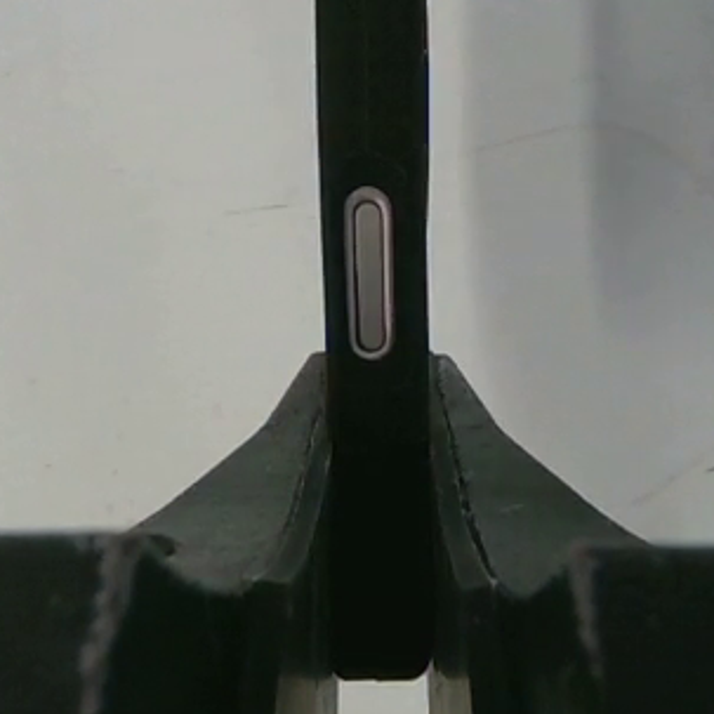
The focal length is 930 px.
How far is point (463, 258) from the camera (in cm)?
27.1
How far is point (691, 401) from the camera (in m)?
0.237
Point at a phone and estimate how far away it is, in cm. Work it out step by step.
Position in the image: (375, 116)
Opposite edges: (322, 186), (428, 185)
Span in the image = sqrt((428 - 322)^2 + (186 - 185)^2) = 106 px
Real span ≈ 1.2 cm
Distance from the camera = focal length * real span / span in the image = 930 * 1.2 / 106 = 10.5 cm
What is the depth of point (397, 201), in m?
0.103
